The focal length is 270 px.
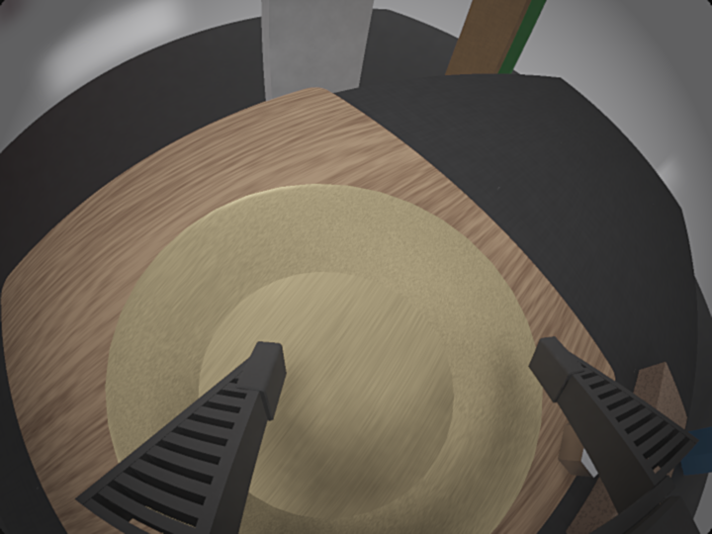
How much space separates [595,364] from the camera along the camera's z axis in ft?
0.453

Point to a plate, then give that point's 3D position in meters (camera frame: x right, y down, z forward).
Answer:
(363, 356), at (0.003, 0.041, 0.123)

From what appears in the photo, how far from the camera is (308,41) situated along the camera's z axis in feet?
2.934

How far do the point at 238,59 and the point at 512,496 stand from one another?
2917 mm

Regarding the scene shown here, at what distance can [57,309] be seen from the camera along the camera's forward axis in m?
0.103

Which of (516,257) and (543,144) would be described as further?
(543,144)

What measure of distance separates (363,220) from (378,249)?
0.018 meters

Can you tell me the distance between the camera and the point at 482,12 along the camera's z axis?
73.9cm

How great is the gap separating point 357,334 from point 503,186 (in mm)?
177

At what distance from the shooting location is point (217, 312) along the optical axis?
0.393 feet

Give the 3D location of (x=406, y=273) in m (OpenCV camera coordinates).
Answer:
(0.026, 0.003, 0.141)

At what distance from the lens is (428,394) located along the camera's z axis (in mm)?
118

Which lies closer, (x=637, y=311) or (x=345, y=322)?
(x=345, y=322)

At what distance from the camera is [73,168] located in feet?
3.644

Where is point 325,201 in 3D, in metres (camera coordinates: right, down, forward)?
(-0.016, -0.035, 0.143)

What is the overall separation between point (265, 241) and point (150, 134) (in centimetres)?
193.1

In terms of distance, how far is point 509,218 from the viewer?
0.610 ft
